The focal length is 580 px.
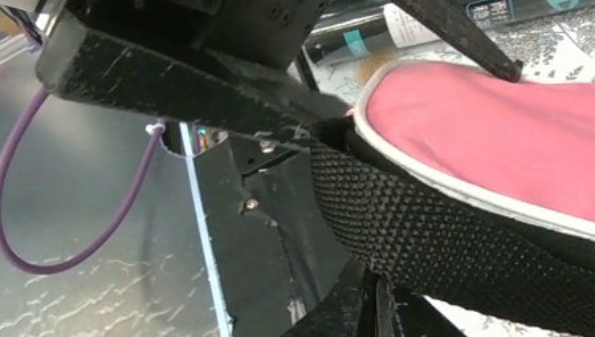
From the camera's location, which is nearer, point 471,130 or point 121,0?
point 471,130

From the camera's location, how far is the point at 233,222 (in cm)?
48.9

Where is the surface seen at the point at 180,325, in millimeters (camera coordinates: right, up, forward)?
(-90, -124, 463)

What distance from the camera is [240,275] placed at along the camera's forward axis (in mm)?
461

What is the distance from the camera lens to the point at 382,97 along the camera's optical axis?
0.159 metres

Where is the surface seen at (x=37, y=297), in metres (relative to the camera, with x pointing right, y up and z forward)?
(-0.231, -0.117, 0.547)

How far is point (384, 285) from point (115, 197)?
49.1 cm

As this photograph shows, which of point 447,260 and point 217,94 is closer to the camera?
point 447,260

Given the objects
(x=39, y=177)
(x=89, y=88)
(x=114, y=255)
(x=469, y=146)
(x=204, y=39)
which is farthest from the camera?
(x=39, y=177)

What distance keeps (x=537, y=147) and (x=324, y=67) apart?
1.366ft

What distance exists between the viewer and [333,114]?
0.590 feet

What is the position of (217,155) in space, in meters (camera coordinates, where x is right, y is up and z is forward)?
(-0.070, 0.011, 0.534)

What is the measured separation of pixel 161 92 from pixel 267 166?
13.32 inches

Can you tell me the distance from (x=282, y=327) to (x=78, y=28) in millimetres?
314

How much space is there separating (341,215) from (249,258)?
0.353m

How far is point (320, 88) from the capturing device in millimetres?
528

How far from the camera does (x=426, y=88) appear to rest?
160 mm

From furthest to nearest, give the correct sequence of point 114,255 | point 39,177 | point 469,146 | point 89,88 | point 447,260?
point 39,177, point 114,255, point 89,88, point 469,146, point 447,260

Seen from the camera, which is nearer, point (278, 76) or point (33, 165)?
point (278, 76)

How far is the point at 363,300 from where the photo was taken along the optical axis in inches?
4.10

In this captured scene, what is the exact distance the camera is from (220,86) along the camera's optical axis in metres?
0.170

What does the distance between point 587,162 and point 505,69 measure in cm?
6.1

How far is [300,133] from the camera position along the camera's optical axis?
0.588 feet
